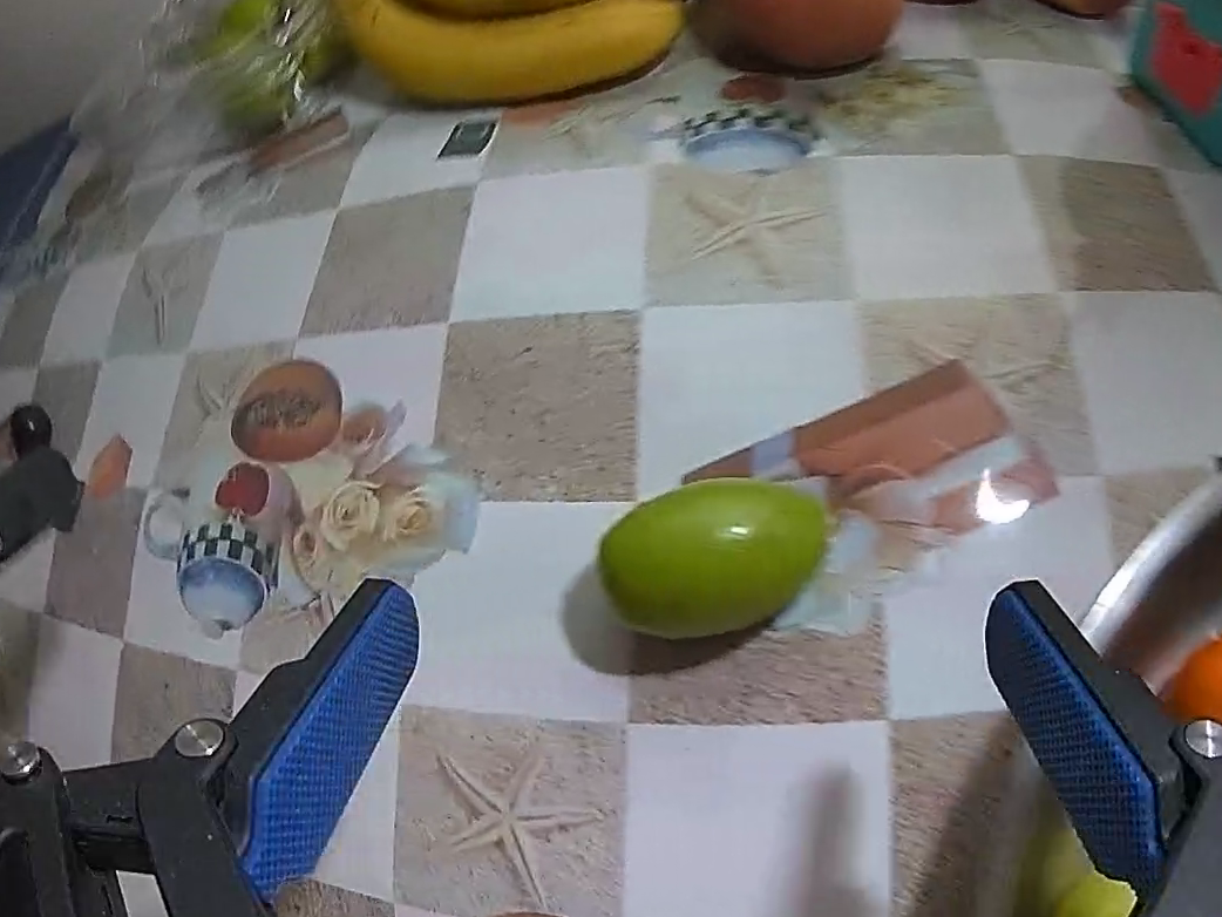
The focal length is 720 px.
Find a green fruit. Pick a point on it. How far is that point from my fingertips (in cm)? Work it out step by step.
Where the fingertips would meet: pixel (702, 584), depth ≈ 12.9 cm
Green fruit: pixel (715, 557), depth ≈ 15.7 cm
Ahead = object depth - fingertip depth = 15.7 - 12.9 = 2.8 cm
Right of the fingertips ≈ 0.3 cm
Down from the fingertips ≈ 0.2 cm
Distance = √(ahead² + right² + down²) = √(2.8² + 0.3² + 0.2²) = 2.8 cm
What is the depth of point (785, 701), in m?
0.170
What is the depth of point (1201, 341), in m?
0.194
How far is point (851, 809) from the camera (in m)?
0.154
